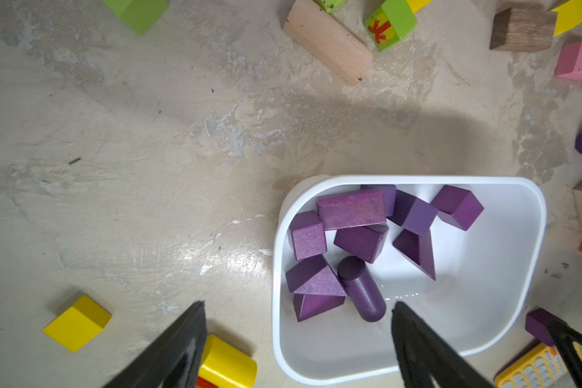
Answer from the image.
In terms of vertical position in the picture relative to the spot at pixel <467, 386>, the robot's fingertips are further up.
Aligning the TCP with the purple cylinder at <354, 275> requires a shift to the right.
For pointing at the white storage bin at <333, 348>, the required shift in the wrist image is down.
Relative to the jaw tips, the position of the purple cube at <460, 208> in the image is higher.
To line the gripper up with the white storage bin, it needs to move 3 centimetres right.
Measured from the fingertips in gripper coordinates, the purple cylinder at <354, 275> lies 5 centimetres right, 7 centimetres down and 9 centimetres forward.
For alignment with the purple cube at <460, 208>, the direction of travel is right.
